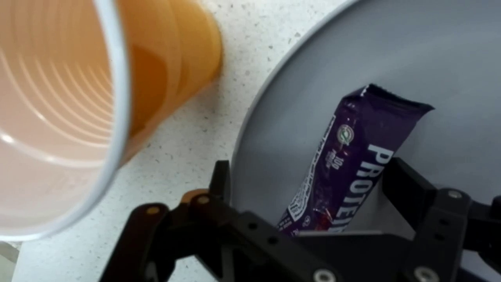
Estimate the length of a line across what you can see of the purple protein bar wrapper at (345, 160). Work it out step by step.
Actual span ≈ 3.5 cm
Edge pixels: (321, 142), (376, 183)
Apparent span = √((376 - 321)² + (183 - 142)²) = 69 px
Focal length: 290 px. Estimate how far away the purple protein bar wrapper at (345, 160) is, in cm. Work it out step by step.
Depth = focal length × actual span / apparent span = 290 × 3.5 / 69 = 14.7 cm
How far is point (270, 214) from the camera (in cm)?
18.7
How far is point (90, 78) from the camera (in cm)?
14.1
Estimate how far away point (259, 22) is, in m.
0.158
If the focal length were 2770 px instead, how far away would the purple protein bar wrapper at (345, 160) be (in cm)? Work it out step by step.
Depth = focal length × actual span / apparent span = 2770 × 3.5 / 69 = 140.5 cm
